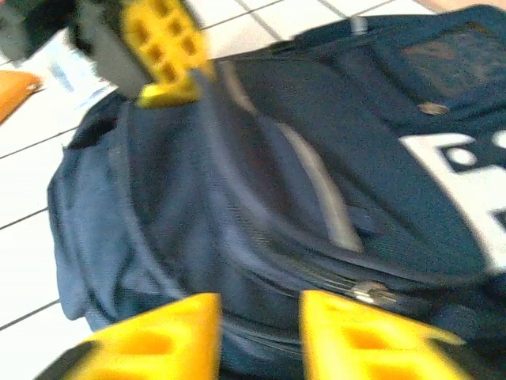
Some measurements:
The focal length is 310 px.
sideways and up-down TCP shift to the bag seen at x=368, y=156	right by 0.076 metres, then up by 0.000 metres
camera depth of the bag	0.211 metres
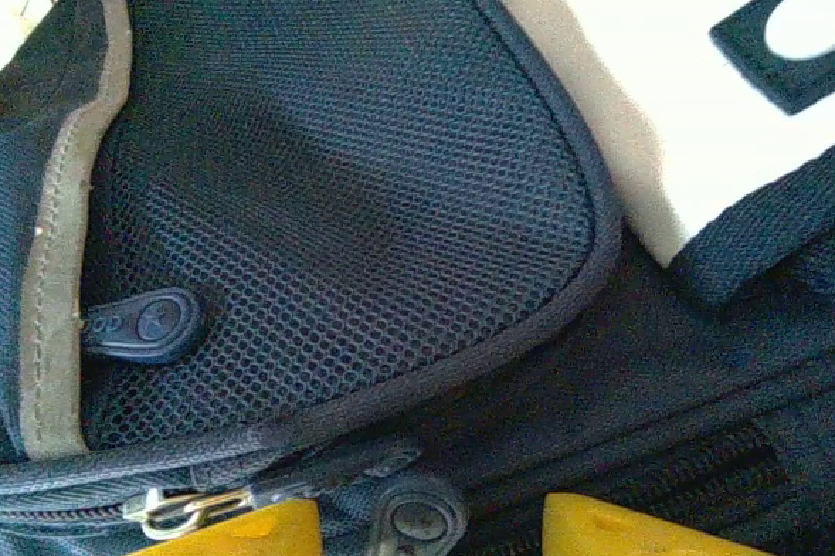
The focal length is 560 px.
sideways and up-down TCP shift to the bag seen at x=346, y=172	left by 0.017 metres, then up by 0.047 metres
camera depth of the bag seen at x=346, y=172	0.120 metres
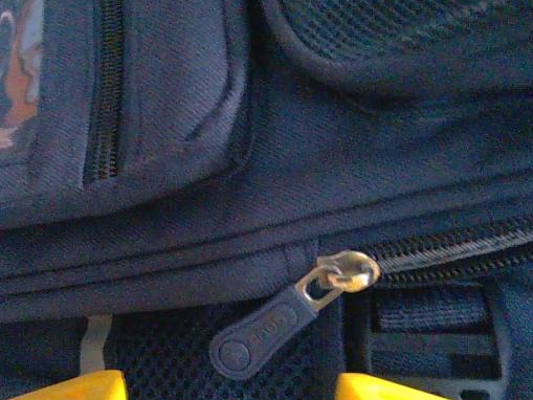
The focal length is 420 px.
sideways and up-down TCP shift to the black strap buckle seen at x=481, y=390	right by 0.057 metres, then up by 0.002 metres
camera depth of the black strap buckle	0.093 metres
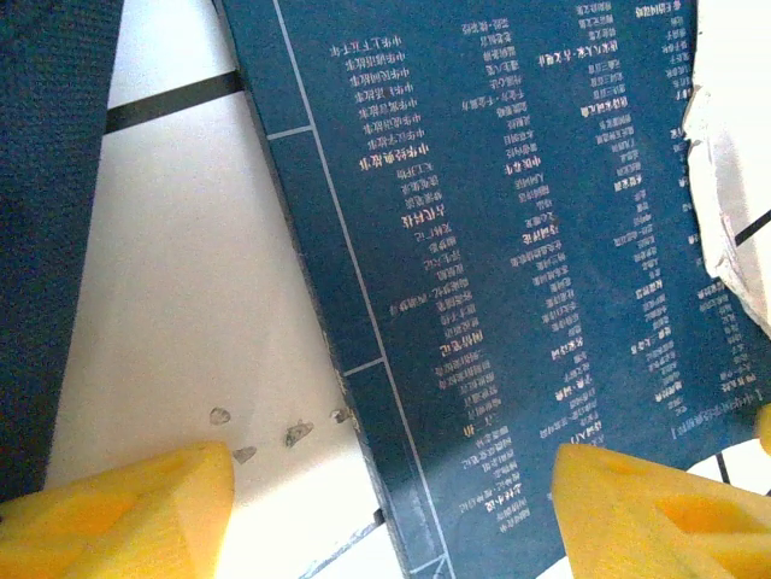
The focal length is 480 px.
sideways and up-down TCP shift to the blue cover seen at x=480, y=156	right by 0.021 metres, then up by 0.051 metres
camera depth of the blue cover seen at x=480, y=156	0.111 metres
